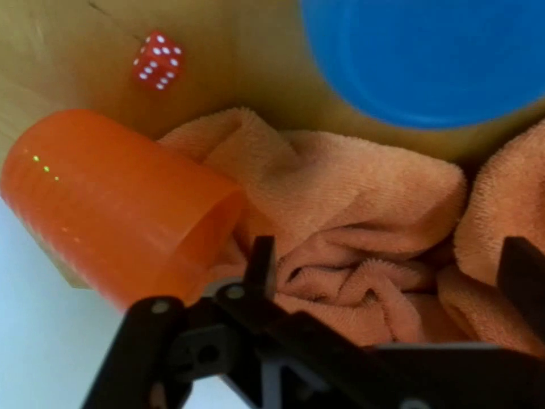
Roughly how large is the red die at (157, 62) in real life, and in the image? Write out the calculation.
True size ≈ 2.1 cm
Opposite edges: (141, 83), (174, 42)
Apparent size = √((174 − 141)² + (83 − 42)²) = 53 px
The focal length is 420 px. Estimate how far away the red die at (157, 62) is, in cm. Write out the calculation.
Distance from the camera = focal length × true size ÷ apparent size = 420 × 2.1 ÷ 53 = 16.6 cm
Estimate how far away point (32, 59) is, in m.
0.178
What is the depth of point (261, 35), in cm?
16.8
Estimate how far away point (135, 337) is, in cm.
9.5
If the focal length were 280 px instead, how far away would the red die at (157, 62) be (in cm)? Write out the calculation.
Distance from the camera = focal length × true size ÷ apparent size = 280 × 2.1 ÷ 53 = 11.1 cm
